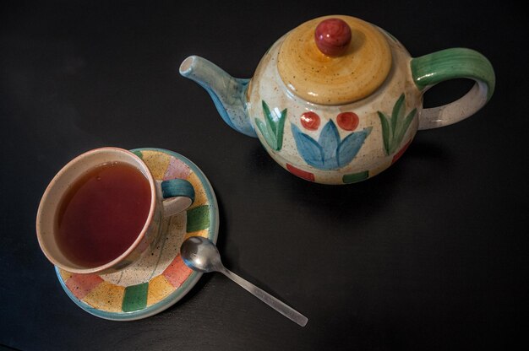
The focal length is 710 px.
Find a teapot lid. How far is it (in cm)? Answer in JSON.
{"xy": [334, 60], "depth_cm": 54.5}
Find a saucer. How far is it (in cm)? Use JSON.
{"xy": [158, 263], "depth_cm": 63.2}
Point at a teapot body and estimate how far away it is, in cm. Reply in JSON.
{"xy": [335, 126], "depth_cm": 55.5}
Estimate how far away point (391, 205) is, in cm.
66.3
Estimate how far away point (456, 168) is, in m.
0.67
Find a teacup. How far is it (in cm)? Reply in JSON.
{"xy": [106, 212], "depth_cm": 62.6}
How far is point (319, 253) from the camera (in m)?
0.65
